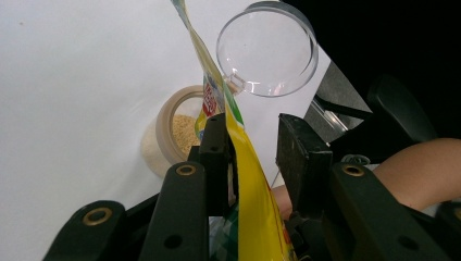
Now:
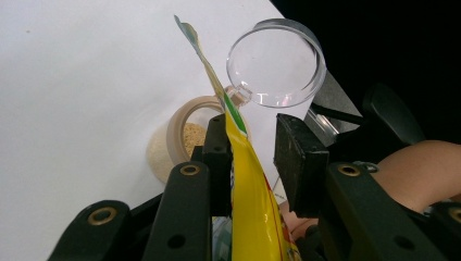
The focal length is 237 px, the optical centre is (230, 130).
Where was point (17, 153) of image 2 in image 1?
[9, 144]
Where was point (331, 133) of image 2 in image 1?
[339, 128]
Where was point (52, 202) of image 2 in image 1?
[44, 193]
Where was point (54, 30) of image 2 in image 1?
[47, 21]
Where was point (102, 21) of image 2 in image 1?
[96, 12]
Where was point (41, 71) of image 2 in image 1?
[34, 62]
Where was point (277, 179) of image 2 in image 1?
[277, 174]
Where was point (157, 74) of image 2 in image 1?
[152, 66]
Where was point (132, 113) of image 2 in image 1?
[126, 105]
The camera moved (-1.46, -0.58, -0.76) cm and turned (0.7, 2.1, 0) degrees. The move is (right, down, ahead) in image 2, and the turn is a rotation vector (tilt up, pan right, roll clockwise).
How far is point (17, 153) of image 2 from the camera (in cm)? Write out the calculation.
Match in image 1: (9, 144)
Lens distortion: small
With the camera's turn undone = (9, 144) rotated by (-0.7, -2.1, 0) degrees = (-8, 147)
Disparity in x = -8 − 17 = -25 px
Pixels from centre = -8 − 230 = -238 px
Depth = (focal length × move right − pixels from centre × move ahead) / disparity = (237 × (-1.46) − (-238) × (-0.76)) / (-25) = (-346.02 − 180.88) / (-25) = -526.9 / (-25) = 21.1 cm
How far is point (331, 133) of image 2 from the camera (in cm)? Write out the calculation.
Match in image 1: (339, 128)
Lens distortion: small
With the camera's turn undone = (339, 128) rotated by (-0.7, -2.1, 0) degrees = (329, 131)
Disparity in x = 329 − 331 = -2 px, too small to triangulate
Depth ≈ 147.1 cm
